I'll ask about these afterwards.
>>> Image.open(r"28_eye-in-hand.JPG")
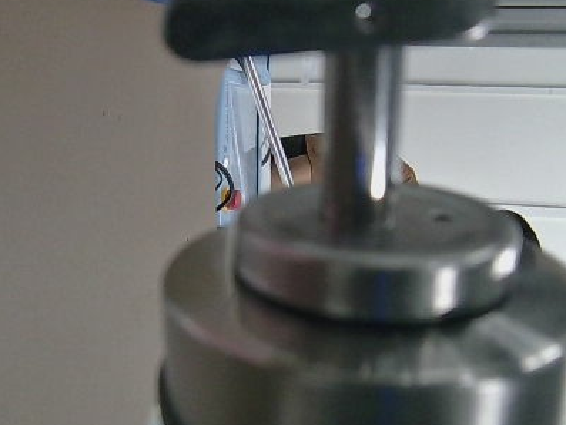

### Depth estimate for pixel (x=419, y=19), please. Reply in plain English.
12.1 cm, roughly.

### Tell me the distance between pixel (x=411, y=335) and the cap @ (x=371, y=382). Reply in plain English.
Just about 1.7 cm.

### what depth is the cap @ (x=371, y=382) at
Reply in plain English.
Approximately 12.4 cm.

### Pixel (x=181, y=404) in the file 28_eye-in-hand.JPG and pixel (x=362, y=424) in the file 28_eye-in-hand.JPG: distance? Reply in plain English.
It comes to 4.8 cm.

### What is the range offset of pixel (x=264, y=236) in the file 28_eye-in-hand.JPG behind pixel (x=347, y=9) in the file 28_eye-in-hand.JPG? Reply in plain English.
It's 4.0 cm farther away.

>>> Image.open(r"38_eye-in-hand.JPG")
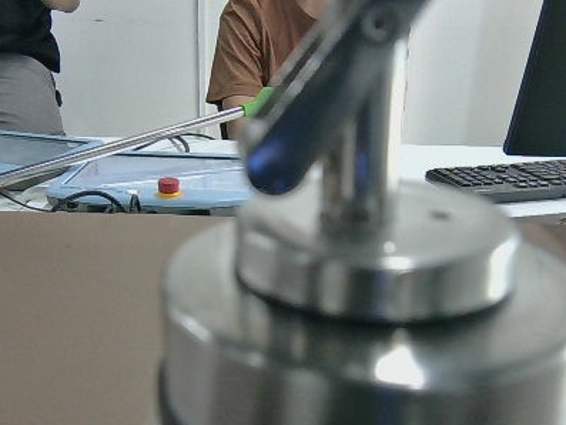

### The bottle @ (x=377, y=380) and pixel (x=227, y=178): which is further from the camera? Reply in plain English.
Pixel (x=227, y=178) is the farther one.

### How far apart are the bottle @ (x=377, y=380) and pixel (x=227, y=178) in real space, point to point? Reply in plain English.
I'd say 81.3 cm.

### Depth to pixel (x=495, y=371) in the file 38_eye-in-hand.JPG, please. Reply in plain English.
18.4 cm.

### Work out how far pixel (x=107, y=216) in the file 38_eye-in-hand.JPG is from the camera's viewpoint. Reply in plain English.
I'd estimate 61.2 cm.

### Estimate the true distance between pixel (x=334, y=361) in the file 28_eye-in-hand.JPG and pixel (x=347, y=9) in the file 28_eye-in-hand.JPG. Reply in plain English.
About 6.6 cm, straight-line.

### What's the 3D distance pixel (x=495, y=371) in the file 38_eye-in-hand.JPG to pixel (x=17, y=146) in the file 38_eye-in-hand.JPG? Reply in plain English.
Best guess: 104.2 cm.

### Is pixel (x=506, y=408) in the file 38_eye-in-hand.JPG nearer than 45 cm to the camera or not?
Yes

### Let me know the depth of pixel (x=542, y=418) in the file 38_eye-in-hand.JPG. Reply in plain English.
Pixel (x=542, y=418) in the file 38_eye-in-hand.JPG sits about 20.3 cm away.

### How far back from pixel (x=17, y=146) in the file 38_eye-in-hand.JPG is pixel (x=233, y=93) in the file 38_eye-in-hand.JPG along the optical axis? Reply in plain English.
That's about 45.5 cm.

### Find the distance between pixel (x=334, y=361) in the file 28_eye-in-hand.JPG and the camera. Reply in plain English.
Maybe 12.9 cm.

